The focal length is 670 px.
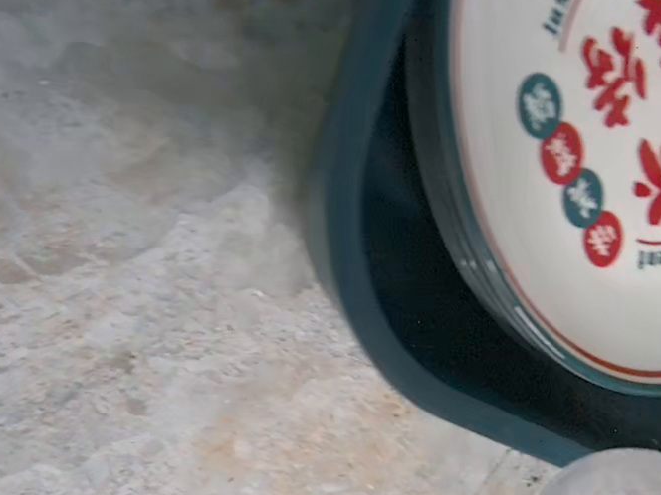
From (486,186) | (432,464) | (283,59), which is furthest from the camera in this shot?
(432,464)

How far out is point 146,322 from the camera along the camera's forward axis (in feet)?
0.69

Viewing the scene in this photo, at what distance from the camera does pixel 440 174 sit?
0.20m

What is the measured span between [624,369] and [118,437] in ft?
0.54

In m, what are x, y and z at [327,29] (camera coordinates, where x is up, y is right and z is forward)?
(0.060, 0.002, 0.227)

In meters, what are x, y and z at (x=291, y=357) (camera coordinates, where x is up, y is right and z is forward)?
(-0.035, -0.012, 0.225)

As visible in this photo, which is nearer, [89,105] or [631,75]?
[89,105]

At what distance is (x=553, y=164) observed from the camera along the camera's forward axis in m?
0.22

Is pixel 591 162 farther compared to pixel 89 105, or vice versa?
pixel 591 162

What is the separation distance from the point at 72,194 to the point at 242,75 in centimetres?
5.7

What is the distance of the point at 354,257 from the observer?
6.01 inches

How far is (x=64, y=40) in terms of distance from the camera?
0.20 m

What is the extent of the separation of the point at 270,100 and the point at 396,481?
5.04 inches

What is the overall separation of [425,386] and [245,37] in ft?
0.37

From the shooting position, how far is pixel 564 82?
224 mm

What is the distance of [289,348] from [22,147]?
3.43 inches

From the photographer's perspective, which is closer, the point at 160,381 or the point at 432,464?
the point at 160,381

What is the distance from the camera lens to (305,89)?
22.5 centimetres

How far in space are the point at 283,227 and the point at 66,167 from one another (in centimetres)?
6.0

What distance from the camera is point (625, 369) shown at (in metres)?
0.22

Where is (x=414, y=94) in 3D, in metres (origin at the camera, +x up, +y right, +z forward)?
(0.039, 0.026, 0.204)

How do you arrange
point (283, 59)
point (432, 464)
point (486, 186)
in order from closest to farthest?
point (486, 186) → point (283, 59) → point (432, 464)

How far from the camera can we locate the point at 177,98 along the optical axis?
21.3cm
